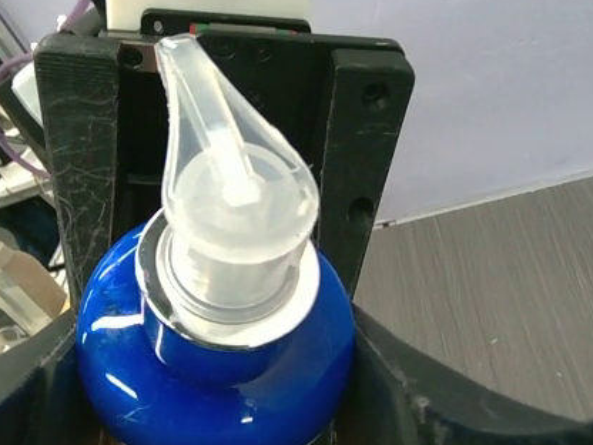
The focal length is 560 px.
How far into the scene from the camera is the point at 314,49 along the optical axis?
155 millimetres

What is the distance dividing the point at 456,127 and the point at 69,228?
2.245 ft

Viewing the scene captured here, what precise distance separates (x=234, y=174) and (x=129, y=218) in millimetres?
104

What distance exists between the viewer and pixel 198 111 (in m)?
0.077

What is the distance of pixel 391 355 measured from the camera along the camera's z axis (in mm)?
100

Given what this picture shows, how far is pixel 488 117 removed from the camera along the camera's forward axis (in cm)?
75.6

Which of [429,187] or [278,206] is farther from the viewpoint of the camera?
[429,187]

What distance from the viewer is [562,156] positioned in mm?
790

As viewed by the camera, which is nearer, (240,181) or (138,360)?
(240,181)

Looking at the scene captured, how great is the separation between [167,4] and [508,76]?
0.644m

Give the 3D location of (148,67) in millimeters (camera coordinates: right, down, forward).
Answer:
(-41, -43, 152)

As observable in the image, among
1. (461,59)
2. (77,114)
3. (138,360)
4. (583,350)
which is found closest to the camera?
(138,360)

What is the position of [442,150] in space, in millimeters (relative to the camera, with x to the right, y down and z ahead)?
(195, -97, 789)

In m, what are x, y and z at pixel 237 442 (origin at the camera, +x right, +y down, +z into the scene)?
(-0.010, 0.037, 0.094)

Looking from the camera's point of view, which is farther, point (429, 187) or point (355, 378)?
point (429, 187)

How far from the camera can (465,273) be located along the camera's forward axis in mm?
692

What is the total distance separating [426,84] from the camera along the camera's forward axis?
730 millimetres

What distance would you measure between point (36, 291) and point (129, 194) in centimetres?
85.1

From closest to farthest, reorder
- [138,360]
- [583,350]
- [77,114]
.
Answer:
[138,360] → [77,114] → [583,350]

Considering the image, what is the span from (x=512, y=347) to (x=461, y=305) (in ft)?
0.252

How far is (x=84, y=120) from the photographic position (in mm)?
142

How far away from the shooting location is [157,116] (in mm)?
163
